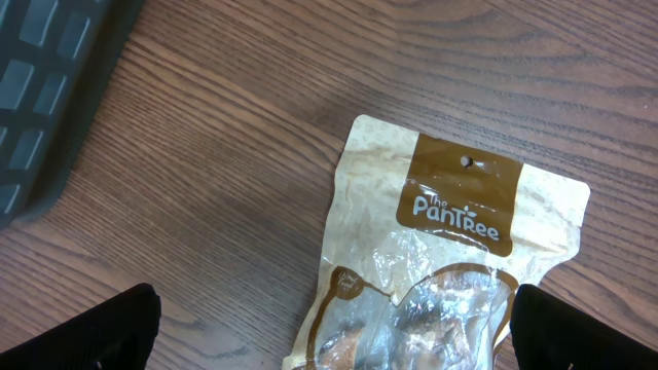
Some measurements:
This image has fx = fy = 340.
From this vantage point, how far off is the surface at (509,327), in centimetres? Roughly is fine. Spell it out.
nine centimetres
Tell me the distance from the camera to the tan snack bag at (451,268). Measure in centimetres. Roughly is fine. Spell it out.
twenty centimetres
what depth is the surface at (287,252) at
Measure in centimetres. Roughly is fine. Spell it out.
twenty-three centimetres
Between the surface at (111,196) and the surface at (527,250), which is further from where the shot was taken?
the surface at (111,196)
